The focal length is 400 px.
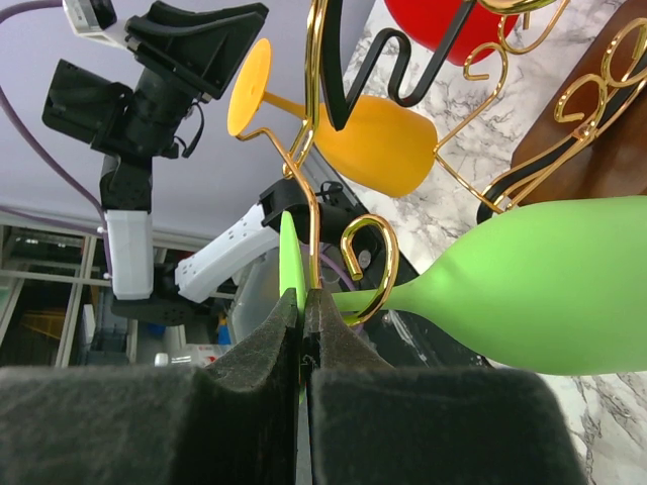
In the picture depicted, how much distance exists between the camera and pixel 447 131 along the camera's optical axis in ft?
1.648

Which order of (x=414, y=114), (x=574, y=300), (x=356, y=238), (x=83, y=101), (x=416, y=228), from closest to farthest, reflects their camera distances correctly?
(x=574, y=300), (x=414, y=114), (x=83, y=101), (x=416, y=228), (x=356, y=238)

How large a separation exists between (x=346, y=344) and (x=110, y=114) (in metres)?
0.432

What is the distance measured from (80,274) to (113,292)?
2127 mm

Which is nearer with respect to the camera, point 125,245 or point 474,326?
point 474,326

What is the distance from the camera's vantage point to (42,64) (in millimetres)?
623

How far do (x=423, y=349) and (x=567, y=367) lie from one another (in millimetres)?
330

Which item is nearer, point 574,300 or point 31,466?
point 31,466

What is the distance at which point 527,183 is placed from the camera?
13.05 inches

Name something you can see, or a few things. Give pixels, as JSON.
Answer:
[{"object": "green wine glass", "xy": [546, 283]}]

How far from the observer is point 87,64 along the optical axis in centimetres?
64.2

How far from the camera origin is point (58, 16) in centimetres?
59.4

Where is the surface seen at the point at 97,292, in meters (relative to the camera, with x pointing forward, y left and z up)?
(2.360, 1.363, -0.288)

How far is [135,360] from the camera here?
2243 millimetres

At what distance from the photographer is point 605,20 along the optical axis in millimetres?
354

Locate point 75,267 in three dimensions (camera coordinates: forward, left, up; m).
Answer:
(2.459, 1.560, -0.143)

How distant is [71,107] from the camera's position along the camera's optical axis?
398mm

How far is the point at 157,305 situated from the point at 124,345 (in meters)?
1.860
